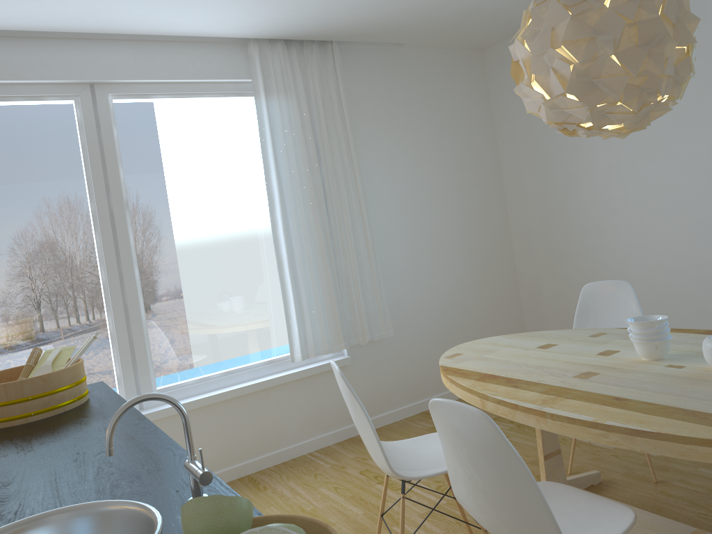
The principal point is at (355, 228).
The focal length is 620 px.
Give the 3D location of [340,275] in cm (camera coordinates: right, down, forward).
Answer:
(-11, 32, 414)

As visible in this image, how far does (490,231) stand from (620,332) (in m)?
2.14

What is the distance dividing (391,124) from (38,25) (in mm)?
2362

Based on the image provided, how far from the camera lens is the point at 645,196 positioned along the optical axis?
4.04m

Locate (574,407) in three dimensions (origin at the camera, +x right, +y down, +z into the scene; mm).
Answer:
(704, 576, 1981)

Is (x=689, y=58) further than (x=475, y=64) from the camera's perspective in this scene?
No

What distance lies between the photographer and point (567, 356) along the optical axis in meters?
2.62

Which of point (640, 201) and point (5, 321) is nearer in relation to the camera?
point (5, 321)

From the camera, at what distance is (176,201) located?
149 inches

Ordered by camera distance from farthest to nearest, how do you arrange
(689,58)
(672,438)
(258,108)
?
(258,108), (689,58), (672,438)

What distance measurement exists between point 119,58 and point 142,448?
274 centimetres

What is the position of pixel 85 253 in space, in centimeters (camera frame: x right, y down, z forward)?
(-154, 14, 350)

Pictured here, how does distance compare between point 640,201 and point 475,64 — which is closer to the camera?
point 640,201

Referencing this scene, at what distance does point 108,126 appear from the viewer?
359 centimetres

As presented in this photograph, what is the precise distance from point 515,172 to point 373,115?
4.32 ft

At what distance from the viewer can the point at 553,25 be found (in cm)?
207

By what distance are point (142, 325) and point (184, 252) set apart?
0.51 metres

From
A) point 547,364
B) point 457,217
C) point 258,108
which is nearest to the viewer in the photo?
point 547,364

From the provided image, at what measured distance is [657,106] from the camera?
82.8 inches

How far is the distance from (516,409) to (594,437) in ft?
1.02

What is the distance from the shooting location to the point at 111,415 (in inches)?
74.0

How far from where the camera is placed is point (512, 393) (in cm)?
223

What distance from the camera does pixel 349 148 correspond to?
430 centimetres
